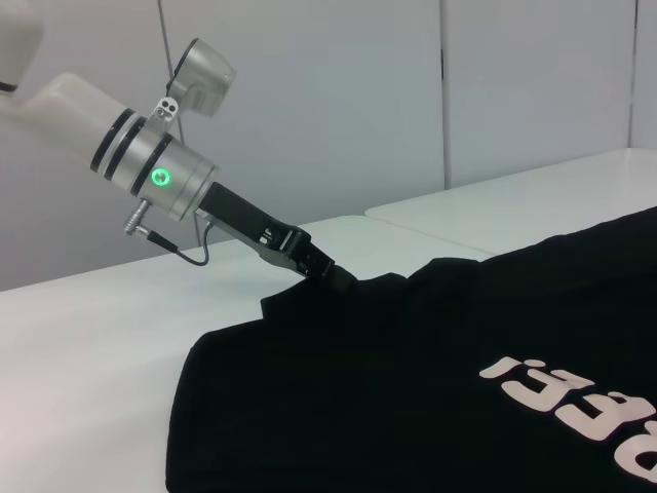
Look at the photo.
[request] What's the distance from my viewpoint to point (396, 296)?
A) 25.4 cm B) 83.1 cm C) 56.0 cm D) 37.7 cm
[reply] C
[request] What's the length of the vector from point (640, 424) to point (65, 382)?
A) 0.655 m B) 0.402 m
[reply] B
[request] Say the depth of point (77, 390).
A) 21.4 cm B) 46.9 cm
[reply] B
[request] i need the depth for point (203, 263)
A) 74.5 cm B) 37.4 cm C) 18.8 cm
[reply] A
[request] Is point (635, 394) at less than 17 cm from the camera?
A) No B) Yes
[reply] A
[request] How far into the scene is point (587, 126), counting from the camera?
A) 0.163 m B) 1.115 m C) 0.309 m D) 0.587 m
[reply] B
